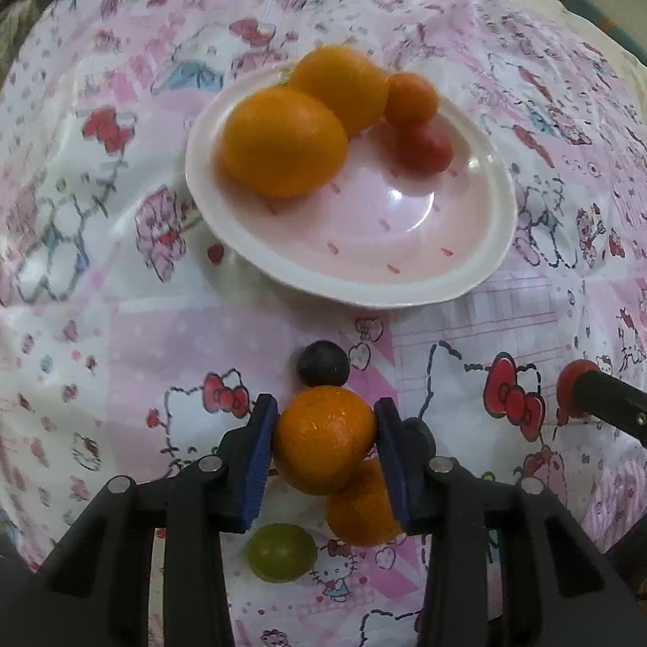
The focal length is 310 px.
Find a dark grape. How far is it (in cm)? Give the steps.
Position in the image: (322, 364)
Edges: (295, 364), (349, 363)
Span in the image = √((349 − 295)² + (364 − 363)²) = 54 px
Physical span ≈ 2.5 cm
Distance from the camera = focal length × physical span / span in the image = 310 × 2.5 / 54 = 14.4 cm
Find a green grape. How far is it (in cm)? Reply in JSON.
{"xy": [280, 552], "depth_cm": 10.7}
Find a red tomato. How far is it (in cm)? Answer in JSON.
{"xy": [424, 148], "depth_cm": 16.4}
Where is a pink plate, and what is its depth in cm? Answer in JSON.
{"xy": [470, 265], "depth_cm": 15.0}
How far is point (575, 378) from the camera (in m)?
0.111
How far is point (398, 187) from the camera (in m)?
0.178
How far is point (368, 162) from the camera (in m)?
0.179
